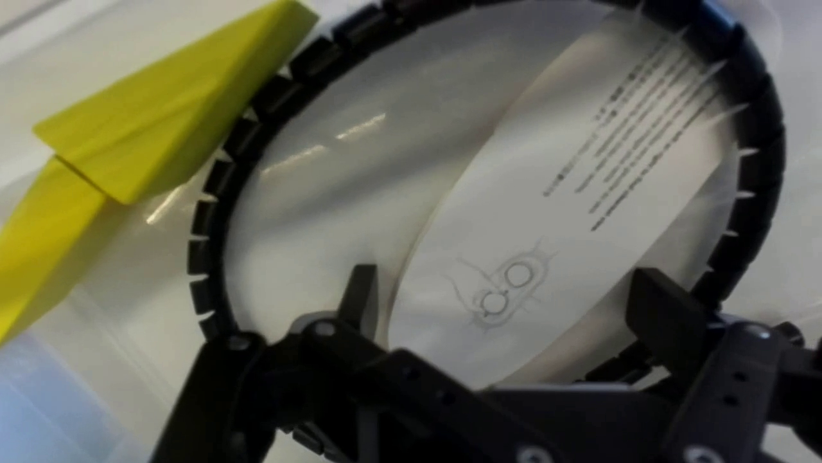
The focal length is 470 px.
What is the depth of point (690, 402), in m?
0.083
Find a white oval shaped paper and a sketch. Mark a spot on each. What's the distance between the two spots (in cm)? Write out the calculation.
White oval shaped paper: at (592, 166), depth ≈ 13.6 cm
Sketch: at (501, 293), depth ≈ 15.3 cm
Gap across the image ≈ 4.5 cm
Depth gap = 15.3 - 13.6 = 1.7 cm
Total distance = √(gap across the image² + depth gap²) = √(4.5² + 1.7²) = 4.8 cm
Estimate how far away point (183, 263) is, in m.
0.153
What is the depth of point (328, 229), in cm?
14.7
